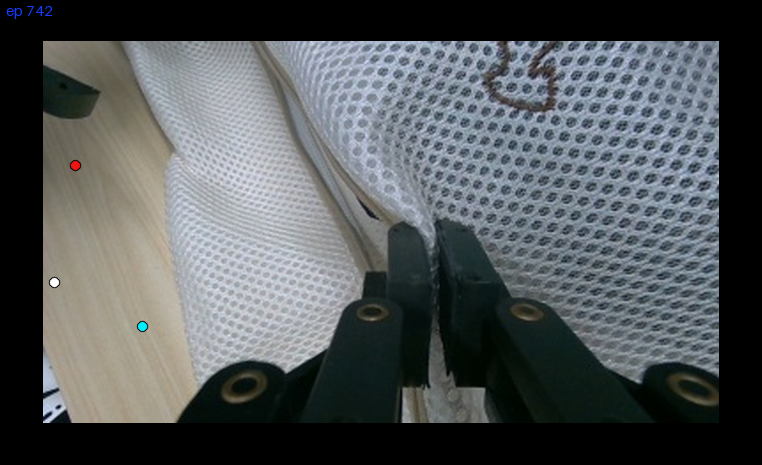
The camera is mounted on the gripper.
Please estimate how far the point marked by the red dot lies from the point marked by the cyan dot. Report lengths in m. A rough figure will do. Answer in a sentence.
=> The point marked by the red dot and the point marked by the cyan dot sit about 0.12 meters from each other.
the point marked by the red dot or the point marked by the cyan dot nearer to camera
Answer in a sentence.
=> In the depth comparison of the point marked by the red dot and the point marked by the cyan dot, the closer one is the point marked by the cyan dot.
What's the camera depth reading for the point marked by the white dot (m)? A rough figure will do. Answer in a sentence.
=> The distance from the camera to the point marked by the white dot is 0.21 meters.
